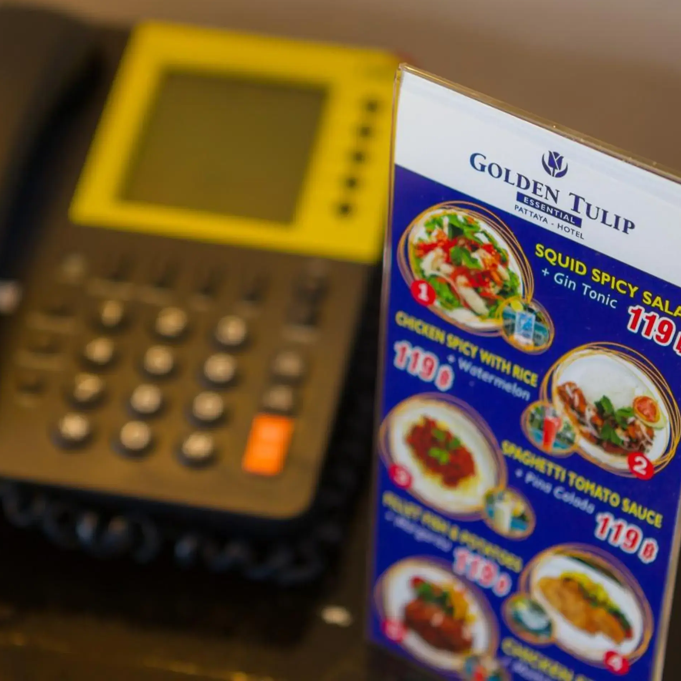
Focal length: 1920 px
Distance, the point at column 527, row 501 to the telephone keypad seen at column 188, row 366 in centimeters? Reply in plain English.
distance from the point at column 527, row 501 to the telephone keypad seen at column 188, row 366 is roughly 14.6 centimeters

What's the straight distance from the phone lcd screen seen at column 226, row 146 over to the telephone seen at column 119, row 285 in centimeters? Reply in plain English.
Taking depth into account, the phone lcd screen seen at column 226, row 146 and the telephone seen at column 119, row 285 are 7.3 centimeters apart.

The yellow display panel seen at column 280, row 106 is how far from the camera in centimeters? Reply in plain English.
The distance from the camera to the yellow display panel seen at column 280, row 106 is 70.3 centimeters.

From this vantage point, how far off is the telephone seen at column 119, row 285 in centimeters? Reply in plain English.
The distance between the lens and the telephone seen at column 119, row 285 is 66.0 centimeters.

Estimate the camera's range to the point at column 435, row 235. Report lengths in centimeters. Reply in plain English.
The estimated depth of the point at column 435, row 235 from the camera is 50.3 centimeters.

